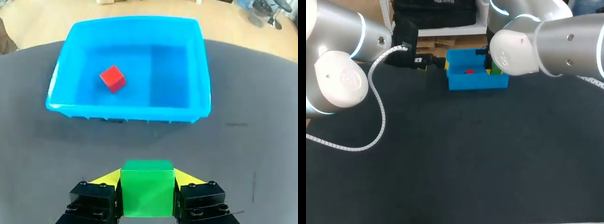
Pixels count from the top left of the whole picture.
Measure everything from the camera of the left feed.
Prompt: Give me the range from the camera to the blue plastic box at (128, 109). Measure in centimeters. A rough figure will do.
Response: About 18 centimeters from the camera.

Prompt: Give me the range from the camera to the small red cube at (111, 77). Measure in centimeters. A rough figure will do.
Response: About 24 centimeters from the camera.

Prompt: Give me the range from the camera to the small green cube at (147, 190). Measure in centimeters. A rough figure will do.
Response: About 9 centimeters from the camera.

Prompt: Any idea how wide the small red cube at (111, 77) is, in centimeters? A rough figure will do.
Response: 3 centimeters or so.

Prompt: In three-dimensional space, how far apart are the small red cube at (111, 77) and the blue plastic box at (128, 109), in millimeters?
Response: About 84 millimeters apart.

